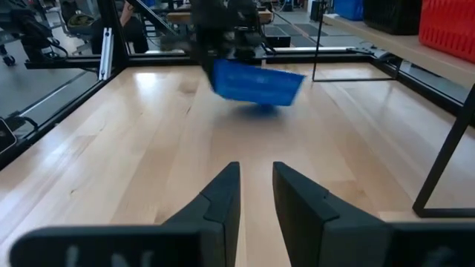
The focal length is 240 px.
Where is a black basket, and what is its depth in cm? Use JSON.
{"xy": [391, 15], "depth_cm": 32.0}
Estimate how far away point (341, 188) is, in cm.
29.0
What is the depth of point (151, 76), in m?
0.67
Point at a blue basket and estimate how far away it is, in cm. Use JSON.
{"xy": [249, 84], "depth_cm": 41.2}
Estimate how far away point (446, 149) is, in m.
0.21
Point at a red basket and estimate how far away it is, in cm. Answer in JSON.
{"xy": [447, 15], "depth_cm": 23.0}
